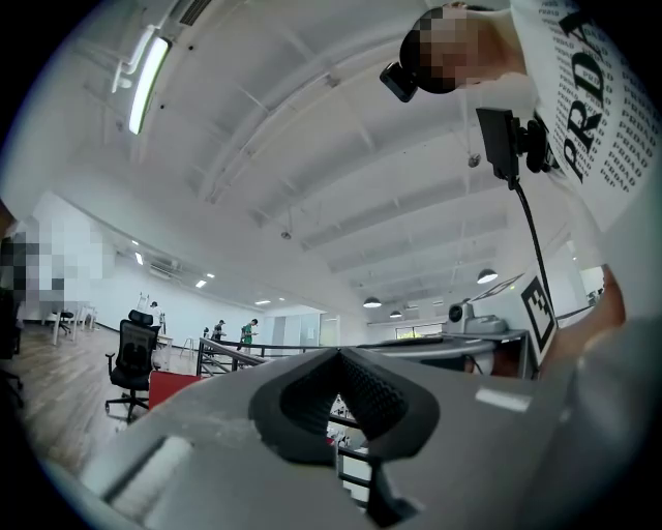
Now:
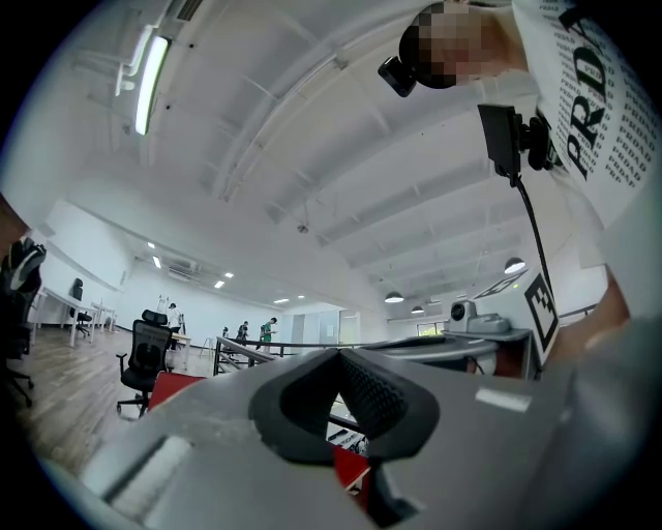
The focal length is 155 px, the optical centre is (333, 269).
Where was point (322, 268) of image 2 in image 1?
[304, 272]
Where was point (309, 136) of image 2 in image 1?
[297, 147]
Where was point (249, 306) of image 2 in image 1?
[231, 307]
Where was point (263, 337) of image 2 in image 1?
[243, 339]
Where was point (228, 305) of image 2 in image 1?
[209, 306]
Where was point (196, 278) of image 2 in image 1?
[177, 277]
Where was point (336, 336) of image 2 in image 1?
[317, 339]
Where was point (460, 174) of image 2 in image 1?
[439, 190]
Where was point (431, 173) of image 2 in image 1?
[411, 188]
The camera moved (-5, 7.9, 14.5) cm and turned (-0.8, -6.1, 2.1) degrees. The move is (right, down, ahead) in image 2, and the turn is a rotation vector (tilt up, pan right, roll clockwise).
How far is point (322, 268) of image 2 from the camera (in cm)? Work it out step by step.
Match in image 1: (304, 272)
Lens distortion: small
With the camera's turn undone = (304, 272) rotated by (0.8, 6.1, -2.1) degrees = (321, 271)
Disparity in y = 271 − 268 = 3 px, too small to triangulate
Estimated depth ≈ 407.3 cm
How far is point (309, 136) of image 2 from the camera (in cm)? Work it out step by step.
Match in image 1: (297, 147)
Lens distortion: too large to triangulate
Estimated depth ≈ 171.7 cm
